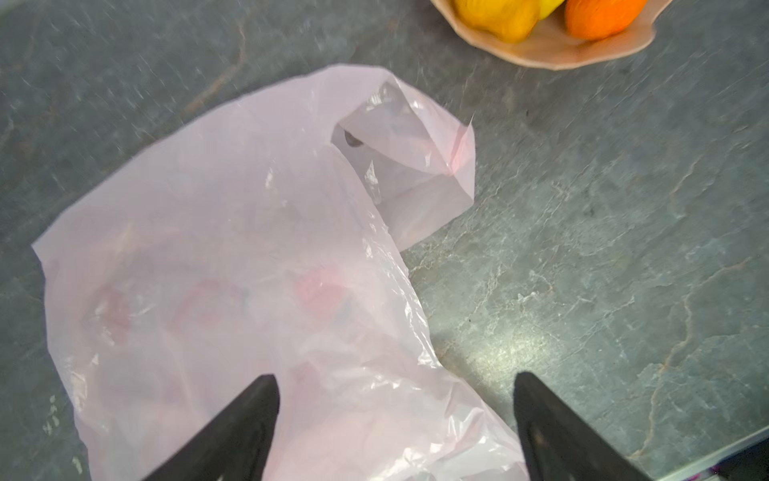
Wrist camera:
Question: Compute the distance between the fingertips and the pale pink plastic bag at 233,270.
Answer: Roughly 0.236 m.

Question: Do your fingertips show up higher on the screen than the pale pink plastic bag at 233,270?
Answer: No.

